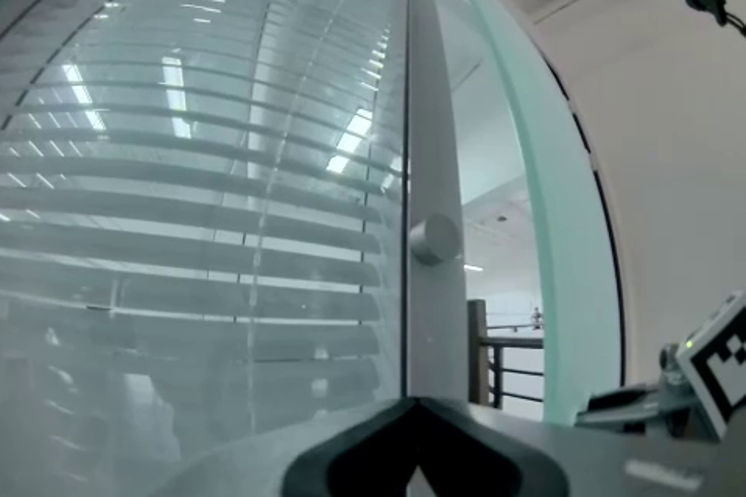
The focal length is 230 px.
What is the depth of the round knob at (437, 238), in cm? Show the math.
True size ≈ 3.3 cm
Edge pixels: (410, 246), (460, 232)
Apparent size = √((460 - 410)² + (246 - 232)²) = 52 px
Depth = focal length · true size / apparent size = 230 · 3.3 / 52 = 14.6 cm
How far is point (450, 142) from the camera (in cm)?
15.9
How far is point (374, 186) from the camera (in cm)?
14.8
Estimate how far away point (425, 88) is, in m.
0.159
